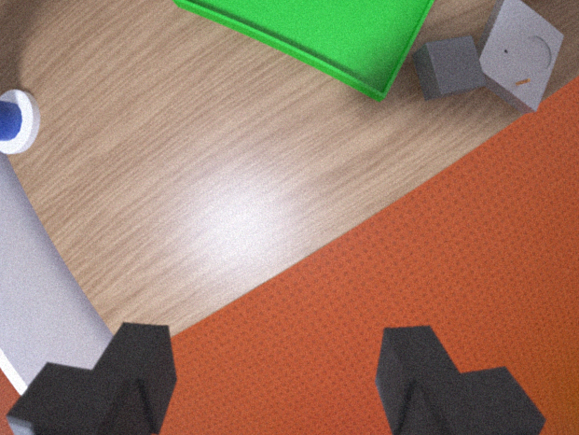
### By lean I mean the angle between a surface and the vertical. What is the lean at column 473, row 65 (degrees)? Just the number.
90

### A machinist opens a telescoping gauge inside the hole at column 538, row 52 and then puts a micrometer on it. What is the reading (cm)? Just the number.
4.5

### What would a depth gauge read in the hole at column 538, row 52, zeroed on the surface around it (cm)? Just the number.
0.4

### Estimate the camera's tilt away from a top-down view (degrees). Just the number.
9

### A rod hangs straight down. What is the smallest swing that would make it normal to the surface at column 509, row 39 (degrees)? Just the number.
0

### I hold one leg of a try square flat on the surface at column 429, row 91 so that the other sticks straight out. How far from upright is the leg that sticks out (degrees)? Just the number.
90

